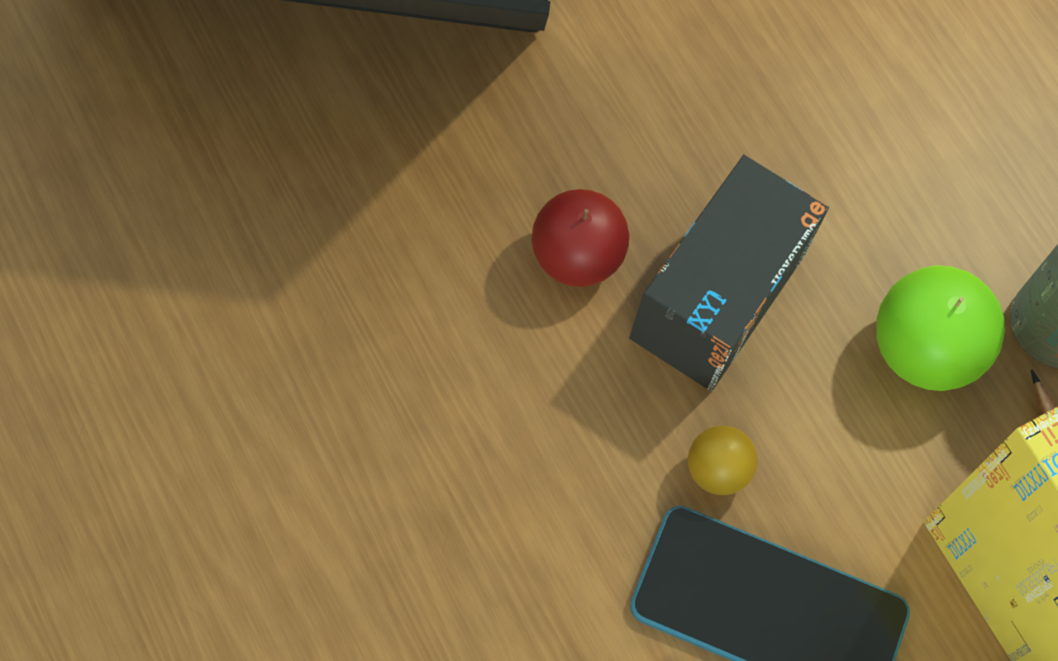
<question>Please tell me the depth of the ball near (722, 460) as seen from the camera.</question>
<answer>~104.2 cm</answer>
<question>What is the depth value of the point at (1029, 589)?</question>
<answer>~98.4 cm</answer>
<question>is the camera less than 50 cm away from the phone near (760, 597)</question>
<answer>no</answer>
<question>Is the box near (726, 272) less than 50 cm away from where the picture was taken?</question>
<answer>no</answer>
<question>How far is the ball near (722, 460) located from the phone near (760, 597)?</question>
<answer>~8.7 cm</answer>
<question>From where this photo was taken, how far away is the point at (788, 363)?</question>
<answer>~111.5 cm</answer>
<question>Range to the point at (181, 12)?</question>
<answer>~118.4 cm</answer>
